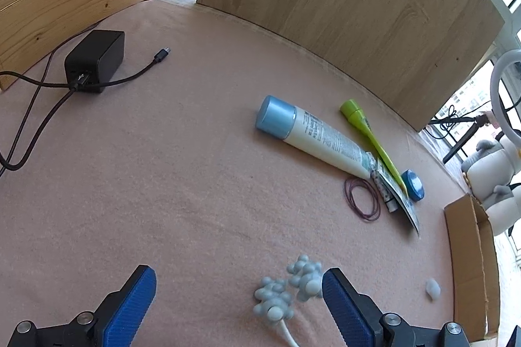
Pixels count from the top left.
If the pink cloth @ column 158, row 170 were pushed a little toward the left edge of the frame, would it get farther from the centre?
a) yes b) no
a) yes
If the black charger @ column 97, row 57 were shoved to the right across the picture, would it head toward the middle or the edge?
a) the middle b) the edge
a) the middle
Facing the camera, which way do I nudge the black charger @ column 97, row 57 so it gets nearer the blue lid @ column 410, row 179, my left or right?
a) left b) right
a) left
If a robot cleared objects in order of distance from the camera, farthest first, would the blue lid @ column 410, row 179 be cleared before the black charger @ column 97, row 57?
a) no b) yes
b) yes
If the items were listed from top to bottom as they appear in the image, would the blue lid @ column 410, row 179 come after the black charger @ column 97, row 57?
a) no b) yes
b) yes
